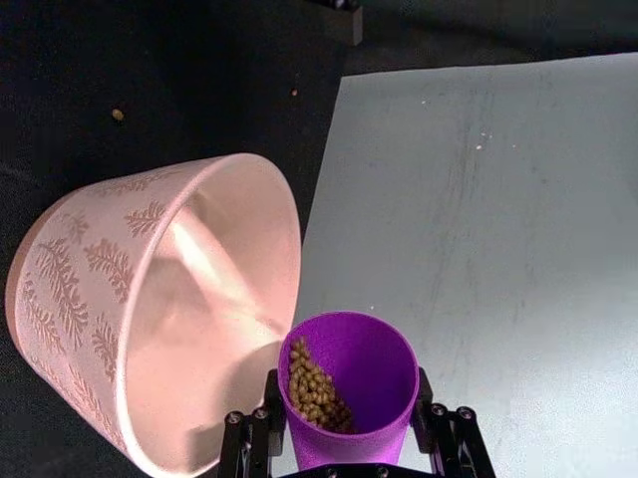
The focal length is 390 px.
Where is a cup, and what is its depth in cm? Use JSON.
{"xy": [154, 283], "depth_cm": 21.2}
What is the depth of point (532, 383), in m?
0.61
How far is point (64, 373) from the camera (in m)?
0.13
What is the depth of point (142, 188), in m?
0.14
